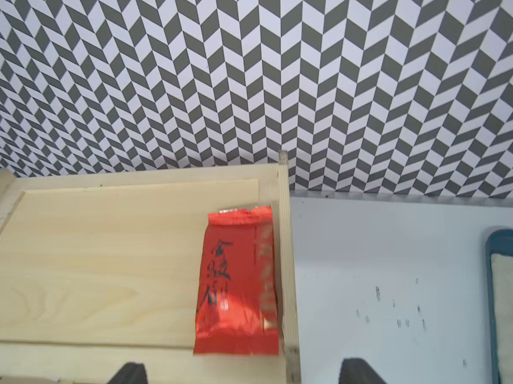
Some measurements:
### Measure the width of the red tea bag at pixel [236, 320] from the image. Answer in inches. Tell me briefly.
The width across the red tea bag at pixel [236, 320] works out to 2.0 inches.

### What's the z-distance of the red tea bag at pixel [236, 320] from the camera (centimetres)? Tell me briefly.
The camera sees the red tea bag at pixel [236, 320] at a depth of 18.4 centimetres.

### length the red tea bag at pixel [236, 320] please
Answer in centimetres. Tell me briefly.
At its longest, the red tea bag at pixel [236, 320] measures roughly 9.9 centimetres.

